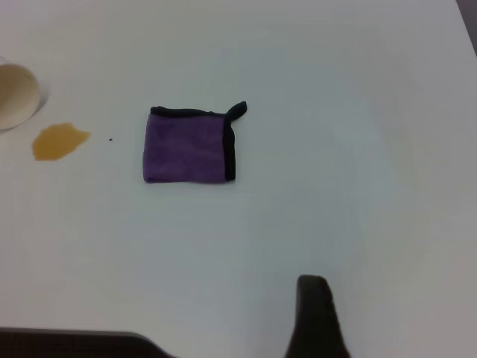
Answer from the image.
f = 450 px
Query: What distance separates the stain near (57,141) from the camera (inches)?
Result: 23.2
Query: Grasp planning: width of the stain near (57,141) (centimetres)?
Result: 6.3
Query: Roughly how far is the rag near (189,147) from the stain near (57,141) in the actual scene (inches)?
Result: 6.8
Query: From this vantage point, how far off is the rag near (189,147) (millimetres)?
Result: 570
